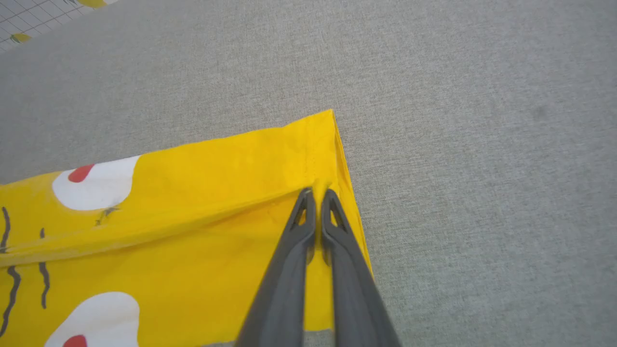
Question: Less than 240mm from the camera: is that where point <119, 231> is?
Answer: yes

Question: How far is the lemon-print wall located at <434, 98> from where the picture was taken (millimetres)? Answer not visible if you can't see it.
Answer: not visible

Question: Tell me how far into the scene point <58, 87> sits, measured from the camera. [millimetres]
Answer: about 239mm

